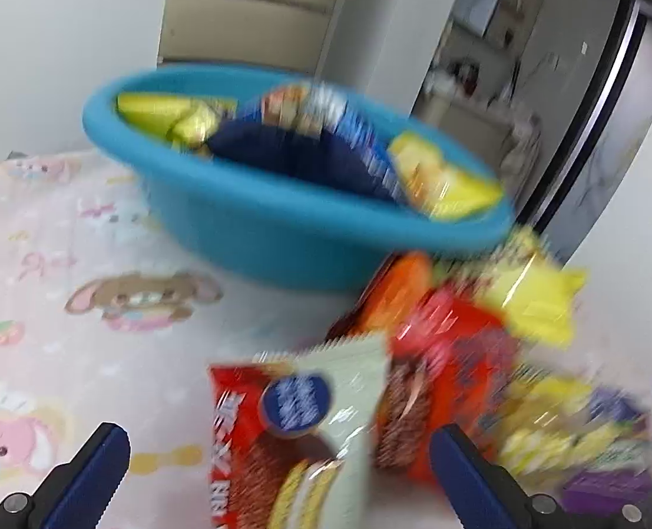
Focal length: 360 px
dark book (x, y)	No dark book in view.
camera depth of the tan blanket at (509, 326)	Not in the image.
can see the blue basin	Yep.
